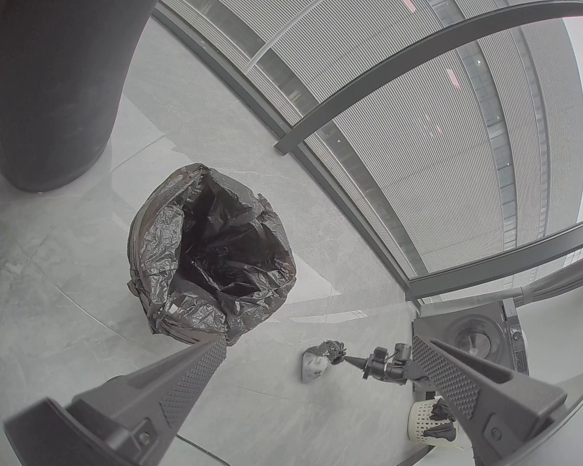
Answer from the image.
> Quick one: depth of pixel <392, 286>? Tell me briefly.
130.8 centimetres.
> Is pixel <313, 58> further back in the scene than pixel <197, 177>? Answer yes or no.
Yes.
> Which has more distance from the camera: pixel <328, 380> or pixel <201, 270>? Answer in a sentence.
I think pixel <328, 380>.
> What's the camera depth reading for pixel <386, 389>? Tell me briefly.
Depth: 81.6 centimetres.
